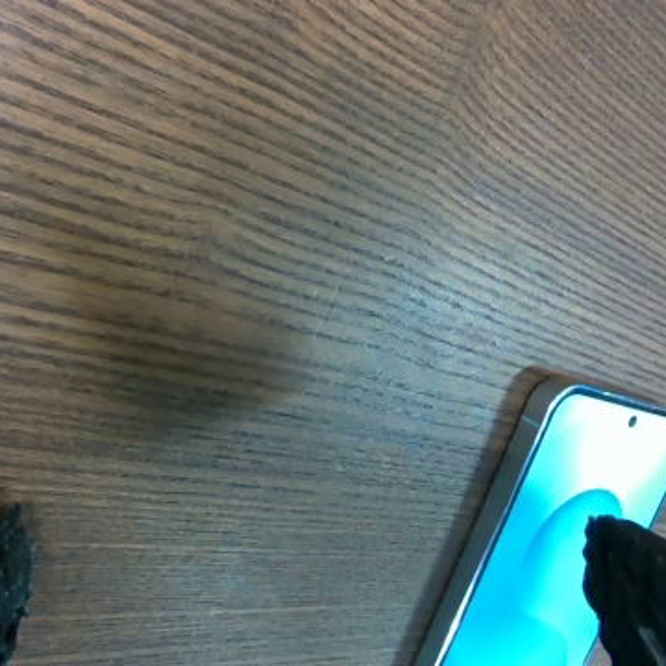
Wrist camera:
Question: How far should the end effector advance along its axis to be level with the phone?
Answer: 0.057 metres.

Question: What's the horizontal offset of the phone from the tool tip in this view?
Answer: Right 0.075 metres.

